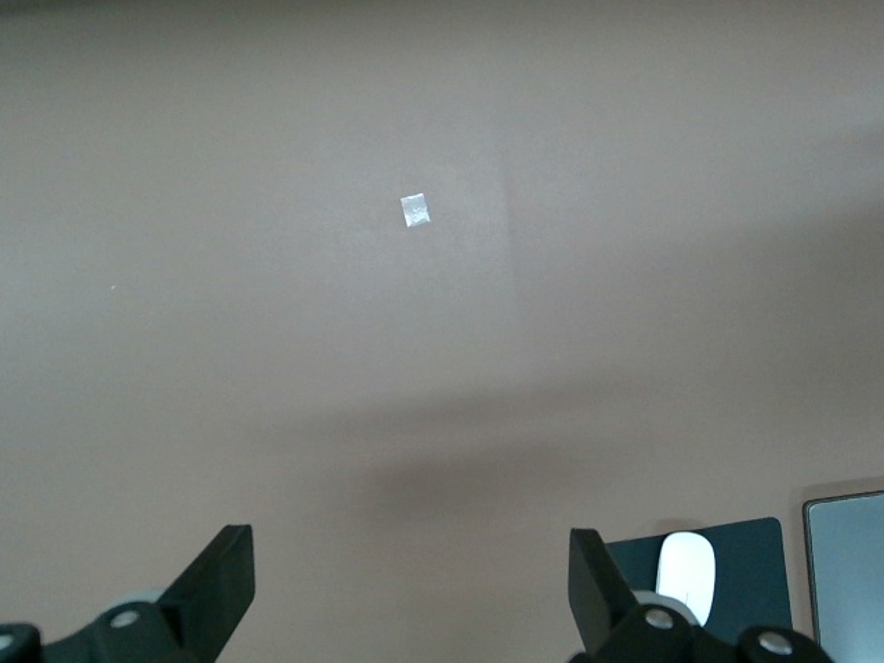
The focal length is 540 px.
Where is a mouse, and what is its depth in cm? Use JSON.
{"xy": [685, 572], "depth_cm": 56.3}
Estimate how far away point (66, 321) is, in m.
0.55
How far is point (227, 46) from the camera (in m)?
0.53
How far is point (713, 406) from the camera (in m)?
0.56
